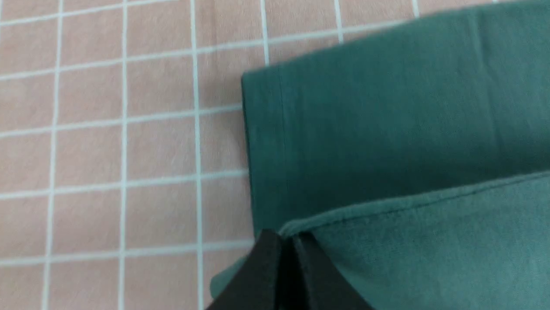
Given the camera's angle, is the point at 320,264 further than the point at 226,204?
No

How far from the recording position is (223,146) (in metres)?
0.23

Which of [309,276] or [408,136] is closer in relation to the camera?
[309,276]

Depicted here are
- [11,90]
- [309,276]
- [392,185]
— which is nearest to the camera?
[309,276]

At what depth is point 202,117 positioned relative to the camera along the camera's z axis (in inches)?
9.47

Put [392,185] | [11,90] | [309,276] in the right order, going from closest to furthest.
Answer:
[309,276]
[392,185]
[11,90]

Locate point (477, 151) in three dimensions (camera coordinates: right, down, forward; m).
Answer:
(0.109, -0.002, 0.213)

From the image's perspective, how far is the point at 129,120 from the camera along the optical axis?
0.25m

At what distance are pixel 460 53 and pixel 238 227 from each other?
160 mm

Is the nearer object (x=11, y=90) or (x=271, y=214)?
(x=271, y=214)

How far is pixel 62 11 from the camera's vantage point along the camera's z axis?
0.27 m

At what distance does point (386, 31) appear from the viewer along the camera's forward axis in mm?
234

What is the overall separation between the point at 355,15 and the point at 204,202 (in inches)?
5.74

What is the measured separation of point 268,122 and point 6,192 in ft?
0.55

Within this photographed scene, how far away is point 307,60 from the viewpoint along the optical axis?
0.24 meters

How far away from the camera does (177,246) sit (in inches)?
8.84

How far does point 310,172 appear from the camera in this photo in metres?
0.22

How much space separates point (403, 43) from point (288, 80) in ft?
0.23

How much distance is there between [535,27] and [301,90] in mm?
136

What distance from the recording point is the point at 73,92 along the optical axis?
10.07 inches

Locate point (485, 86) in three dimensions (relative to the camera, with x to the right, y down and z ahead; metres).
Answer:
(0.117, -0.038, 0.219)

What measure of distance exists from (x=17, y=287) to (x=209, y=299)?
0.12 metres

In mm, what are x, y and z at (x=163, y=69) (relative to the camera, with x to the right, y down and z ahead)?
(-71, -54, 251)
